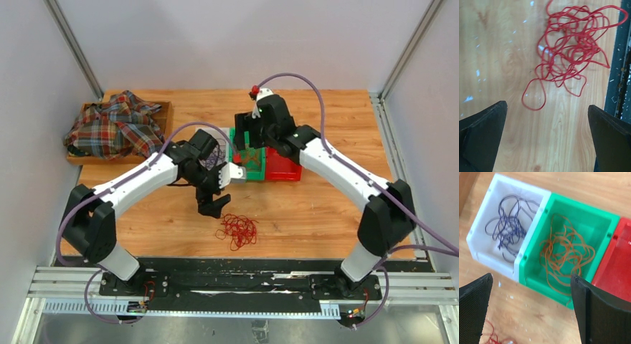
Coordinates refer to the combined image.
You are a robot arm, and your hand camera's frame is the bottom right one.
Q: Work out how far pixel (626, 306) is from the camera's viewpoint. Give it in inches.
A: 2.9 inches.
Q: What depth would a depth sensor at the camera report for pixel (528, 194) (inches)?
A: 11.7 inches.
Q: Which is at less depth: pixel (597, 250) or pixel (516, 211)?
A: Pixel (597, 250).
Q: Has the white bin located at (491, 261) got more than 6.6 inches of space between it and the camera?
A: Yes.
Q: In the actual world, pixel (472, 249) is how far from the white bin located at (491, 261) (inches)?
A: 1.8 inches.
